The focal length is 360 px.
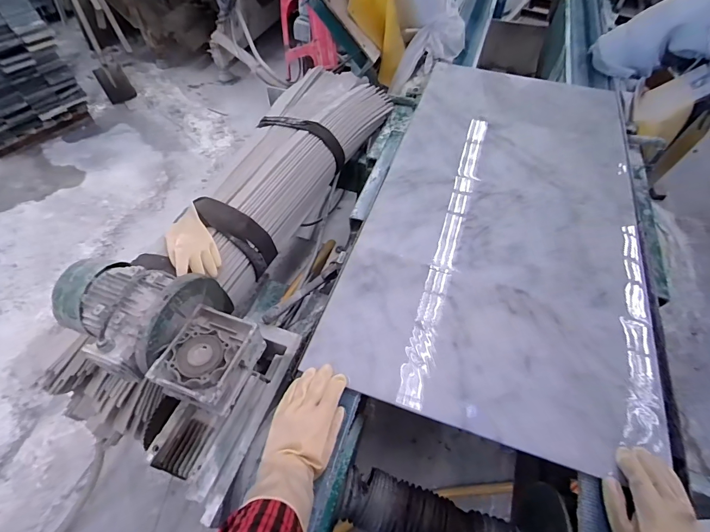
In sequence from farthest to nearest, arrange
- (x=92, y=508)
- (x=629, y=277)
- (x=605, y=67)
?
1. (x=605, y=67)
2. (x=92, y=508)
3. (x=629, y=277)

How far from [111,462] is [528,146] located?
1633 mm

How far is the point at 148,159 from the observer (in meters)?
2.114

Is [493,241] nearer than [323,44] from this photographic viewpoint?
Yes

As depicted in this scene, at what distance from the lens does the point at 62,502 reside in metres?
1.088

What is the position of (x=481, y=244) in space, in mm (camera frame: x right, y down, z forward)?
(276, -48, 784)

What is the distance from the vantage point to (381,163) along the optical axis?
97.6 cm

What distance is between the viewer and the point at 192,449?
63.2cm

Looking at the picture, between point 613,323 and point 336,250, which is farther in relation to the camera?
point 336,250

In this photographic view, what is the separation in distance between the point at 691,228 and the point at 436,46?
2.031m

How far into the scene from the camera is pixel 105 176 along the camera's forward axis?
202.2 cm

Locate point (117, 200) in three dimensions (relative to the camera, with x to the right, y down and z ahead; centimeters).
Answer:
(-127.6, -35.5, 192.7)

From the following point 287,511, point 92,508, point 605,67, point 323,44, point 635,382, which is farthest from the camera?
point 323,44

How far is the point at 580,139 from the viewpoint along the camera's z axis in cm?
105.9

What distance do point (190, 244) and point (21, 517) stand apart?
100.3cm

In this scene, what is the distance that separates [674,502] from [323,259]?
94.8cm

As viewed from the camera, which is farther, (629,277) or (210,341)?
(629,277)

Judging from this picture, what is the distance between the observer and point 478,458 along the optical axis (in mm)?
1188

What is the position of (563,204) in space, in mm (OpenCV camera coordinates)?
(517, -152, 890)

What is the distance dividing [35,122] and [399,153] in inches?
89.58

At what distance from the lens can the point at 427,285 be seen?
0.721 m

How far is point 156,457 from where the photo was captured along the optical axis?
1.990 feet

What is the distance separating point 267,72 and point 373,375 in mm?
2154
